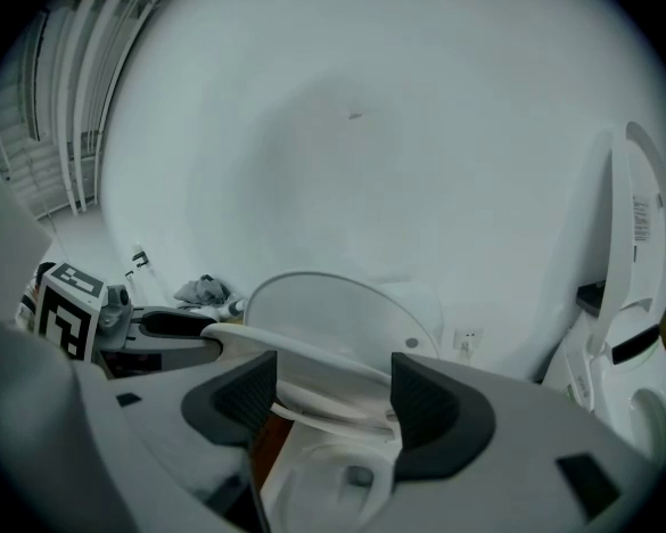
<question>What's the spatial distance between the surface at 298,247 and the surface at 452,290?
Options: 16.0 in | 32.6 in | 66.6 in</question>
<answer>16.0 in</answer>
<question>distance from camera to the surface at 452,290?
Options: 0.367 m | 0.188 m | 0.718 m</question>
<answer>0.367 m</answer>
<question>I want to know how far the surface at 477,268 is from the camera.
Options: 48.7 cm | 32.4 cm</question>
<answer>32.4 cm</answer>
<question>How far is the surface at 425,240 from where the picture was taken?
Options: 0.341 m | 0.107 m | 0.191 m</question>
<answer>0.341 m</answer>
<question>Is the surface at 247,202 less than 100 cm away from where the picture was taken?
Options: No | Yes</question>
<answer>Yes</answer>
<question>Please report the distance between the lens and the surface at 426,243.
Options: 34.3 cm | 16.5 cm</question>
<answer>34.3 cm</answer>
